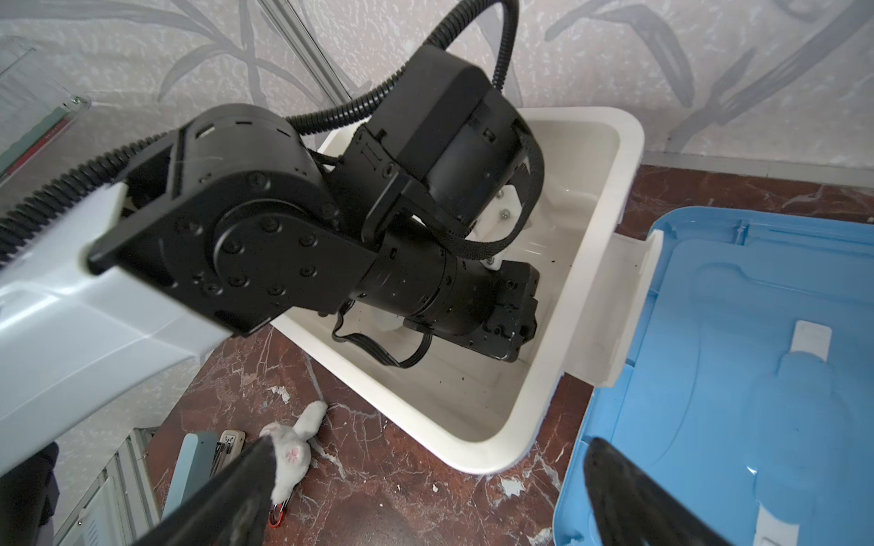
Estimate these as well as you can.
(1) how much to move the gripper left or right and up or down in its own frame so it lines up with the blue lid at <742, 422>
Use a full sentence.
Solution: The alignment correction needed for the blue lid at <742, 422> in the gripper's frame is 0.246 m right and 0.113 m down.
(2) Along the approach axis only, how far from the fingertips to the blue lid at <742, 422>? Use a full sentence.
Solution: For the fingertips to be even with the blue lid at <742, 422>, the arm must advance 0.099 m.
